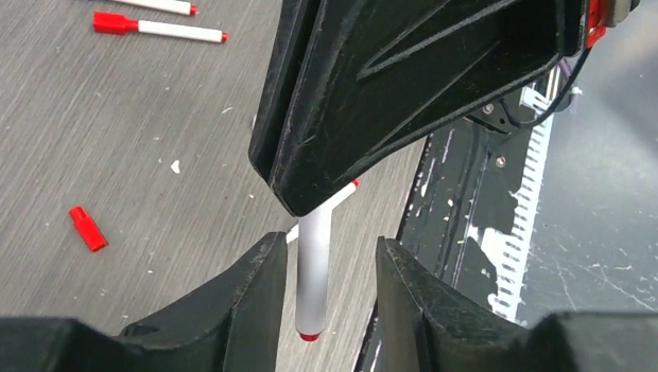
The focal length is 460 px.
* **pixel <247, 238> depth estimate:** 0.362m
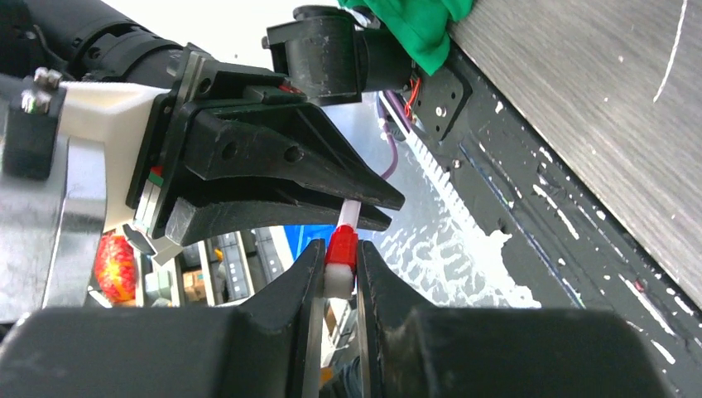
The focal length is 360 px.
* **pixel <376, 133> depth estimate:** 0.501m
